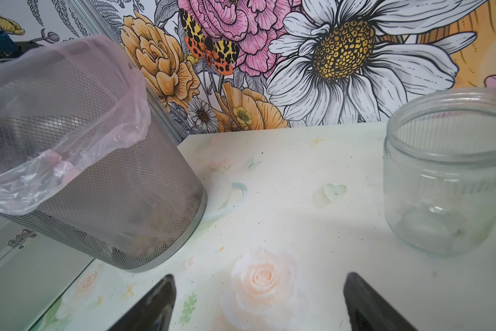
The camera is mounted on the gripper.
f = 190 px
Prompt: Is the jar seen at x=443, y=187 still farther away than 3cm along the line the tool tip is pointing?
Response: yes

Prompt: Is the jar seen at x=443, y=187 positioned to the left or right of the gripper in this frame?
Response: right

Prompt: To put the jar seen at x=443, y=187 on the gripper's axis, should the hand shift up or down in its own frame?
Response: up

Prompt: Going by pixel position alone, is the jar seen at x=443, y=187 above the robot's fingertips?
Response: yes

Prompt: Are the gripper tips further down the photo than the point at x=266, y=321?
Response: no

